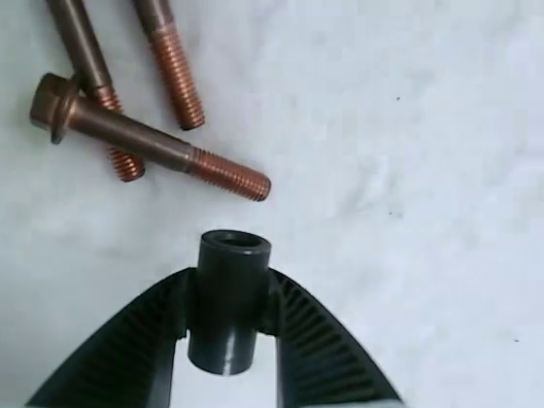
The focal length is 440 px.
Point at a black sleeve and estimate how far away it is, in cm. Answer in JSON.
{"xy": [231, 277], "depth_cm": 11.7}
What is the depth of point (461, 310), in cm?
16.9
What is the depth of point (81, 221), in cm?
15.4
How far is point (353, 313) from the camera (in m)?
0.168
